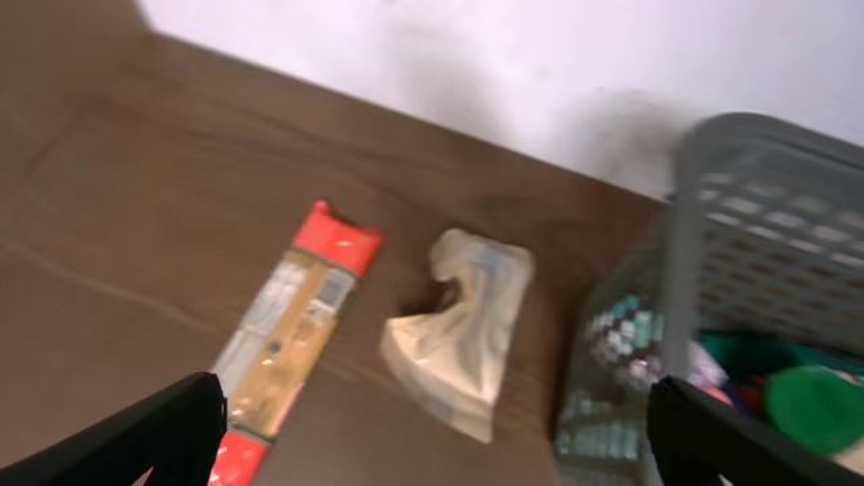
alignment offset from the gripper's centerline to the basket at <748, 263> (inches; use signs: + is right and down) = 11.2, 4.6
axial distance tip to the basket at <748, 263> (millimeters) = 276
